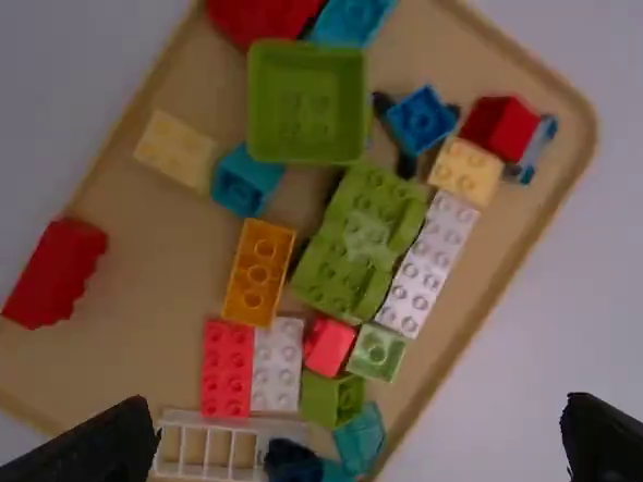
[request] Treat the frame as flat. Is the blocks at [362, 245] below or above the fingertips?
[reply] Above
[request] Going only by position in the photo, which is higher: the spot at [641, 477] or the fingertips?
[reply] The fingertips
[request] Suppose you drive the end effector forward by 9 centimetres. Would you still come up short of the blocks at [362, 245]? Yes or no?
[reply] Yes
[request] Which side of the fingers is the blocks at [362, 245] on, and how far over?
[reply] 0.2 centimetres right
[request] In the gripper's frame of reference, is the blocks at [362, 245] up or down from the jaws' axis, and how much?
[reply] 3.2 centimetres down
